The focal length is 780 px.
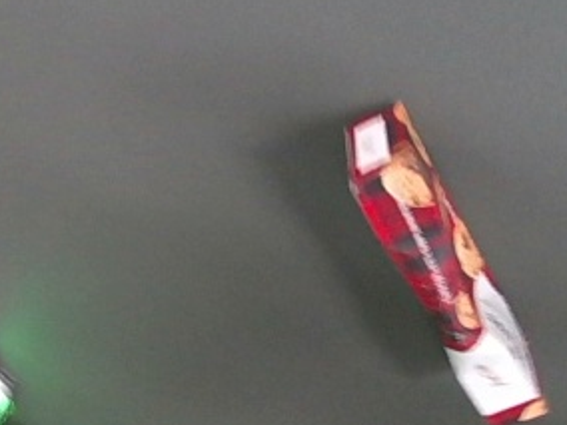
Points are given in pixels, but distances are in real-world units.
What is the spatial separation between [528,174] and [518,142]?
0.081ft

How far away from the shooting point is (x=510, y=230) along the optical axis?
55.7 centimetres

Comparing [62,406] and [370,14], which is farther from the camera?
[62,406]

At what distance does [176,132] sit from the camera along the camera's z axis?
517 mm

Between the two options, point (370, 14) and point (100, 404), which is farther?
point (100, 404)

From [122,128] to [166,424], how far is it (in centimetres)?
27.2

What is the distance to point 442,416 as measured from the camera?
0.638 meters

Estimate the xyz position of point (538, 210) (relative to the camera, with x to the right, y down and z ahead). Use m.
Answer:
(0.169, 0.000, 0.550)

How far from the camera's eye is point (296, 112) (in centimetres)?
51.4

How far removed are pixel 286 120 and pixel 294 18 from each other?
65 mm

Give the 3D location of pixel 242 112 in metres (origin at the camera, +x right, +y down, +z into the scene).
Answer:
(-0.028, -0.064, 0.512)

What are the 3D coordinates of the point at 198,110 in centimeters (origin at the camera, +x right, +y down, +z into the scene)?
(-5.6, -6.6, 51.0)

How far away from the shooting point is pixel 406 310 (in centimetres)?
58.9

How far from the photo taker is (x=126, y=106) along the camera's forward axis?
0.507m

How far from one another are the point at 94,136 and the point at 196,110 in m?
0.072

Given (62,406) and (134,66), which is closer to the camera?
(134,66)

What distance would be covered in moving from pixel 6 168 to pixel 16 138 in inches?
0.99

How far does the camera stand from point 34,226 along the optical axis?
549 millimetres

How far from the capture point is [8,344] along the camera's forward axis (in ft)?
1.973

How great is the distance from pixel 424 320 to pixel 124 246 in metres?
0.230

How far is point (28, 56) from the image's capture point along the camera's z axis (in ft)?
1.601
